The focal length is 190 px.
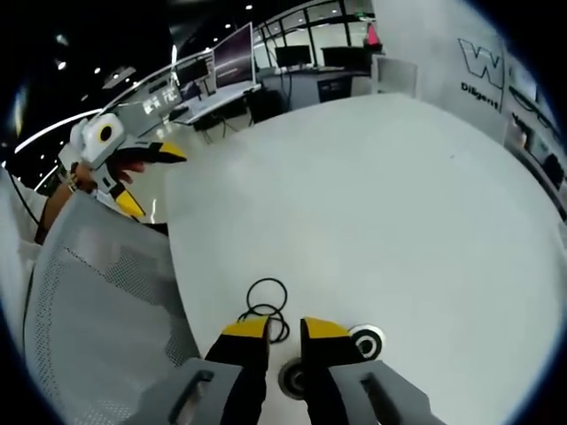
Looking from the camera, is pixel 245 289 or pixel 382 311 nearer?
pixel 382 311

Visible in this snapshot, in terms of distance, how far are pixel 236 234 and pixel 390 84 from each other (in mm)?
1849

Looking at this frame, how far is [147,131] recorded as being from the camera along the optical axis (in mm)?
3755

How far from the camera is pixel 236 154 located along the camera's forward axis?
40.3 cm

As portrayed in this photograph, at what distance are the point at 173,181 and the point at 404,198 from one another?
1.607 feet

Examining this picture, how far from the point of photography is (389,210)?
0.756 ft

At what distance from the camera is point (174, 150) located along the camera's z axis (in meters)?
0.230

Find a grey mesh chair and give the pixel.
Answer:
(98, 293)

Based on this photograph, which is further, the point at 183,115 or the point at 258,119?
the point at 258,119

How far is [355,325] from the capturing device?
0.153 metres

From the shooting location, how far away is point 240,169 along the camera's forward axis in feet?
1.160

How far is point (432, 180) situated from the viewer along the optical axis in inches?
9.97

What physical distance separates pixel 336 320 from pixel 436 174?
0.320 meters

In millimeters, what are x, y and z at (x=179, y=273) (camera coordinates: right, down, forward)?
(-147, 64, 224)

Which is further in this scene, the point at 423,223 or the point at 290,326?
the point at 423,223

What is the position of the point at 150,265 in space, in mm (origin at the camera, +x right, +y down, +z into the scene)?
(-199, 57, 219)

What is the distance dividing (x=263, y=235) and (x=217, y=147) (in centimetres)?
35.7

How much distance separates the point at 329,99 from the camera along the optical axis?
175.2 centimetres
